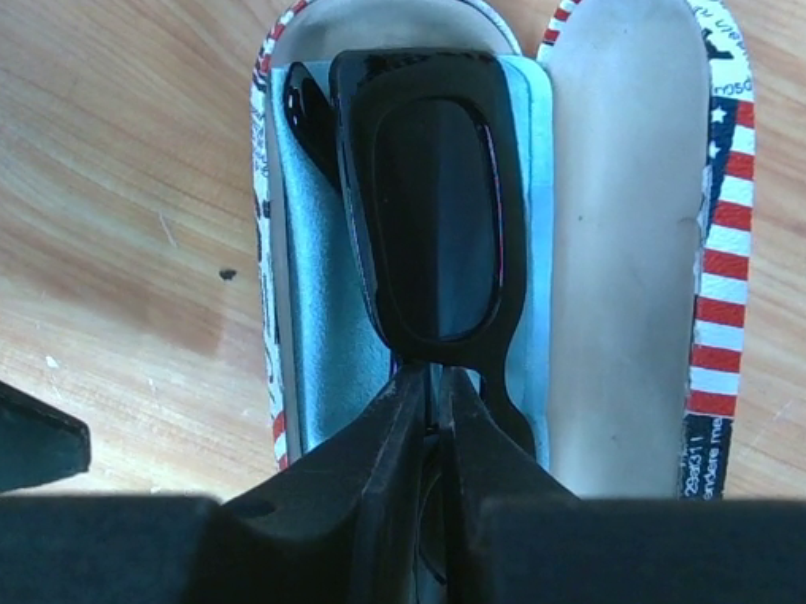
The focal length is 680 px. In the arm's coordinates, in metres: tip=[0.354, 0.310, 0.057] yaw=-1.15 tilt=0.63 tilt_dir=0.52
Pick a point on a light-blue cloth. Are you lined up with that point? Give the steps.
Light-blue cloth: at (340, 354)
Spot straight below the gripper: (445, 337)
Error right in the picture ≈ -0.019 m
Error up in the picture ≈ 0.007 m (measured in the arm's xy plane; from this camera angle, the point appears below the landing spot)
Picture right, in the arm's axes = (cos(yaw), sin(yaw)) = (cos(-1.15), sin(-1.15)) = (0.408, -0.913)
Picture up, in the arm's axes = (-sin(yaw), cos(yaw)) = (0.913, 0.408)
Move = error right · picture right + error up · picture up = -0.019 · (0.408, -0.913) + 0.007 · (0.913, 0.408) = (-0.001, 0.020) m
Goal = tip + move = (0.354, 0.310) + (-0.001, 0.020) = (0.353, 0.330) m
Length of the move = √((-0.001)² + 0.020²) = 0.02002 m
Lined up (within 0.02 m)? 0.02002 ≥ 0.02, so no
